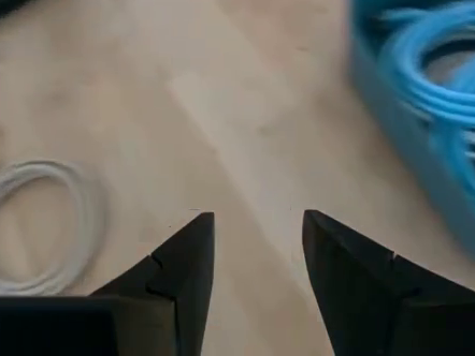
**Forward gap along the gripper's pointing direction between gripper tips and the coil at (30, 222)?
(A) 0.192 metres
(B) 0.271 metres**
A

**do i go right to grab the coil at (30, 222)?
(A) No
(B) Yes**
A

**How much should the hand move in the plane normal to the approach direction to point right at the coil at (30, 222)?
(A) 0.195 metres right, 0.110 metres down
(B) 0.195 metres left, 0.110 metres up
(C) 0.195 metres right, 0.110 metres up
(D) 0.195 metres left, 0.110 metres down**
D

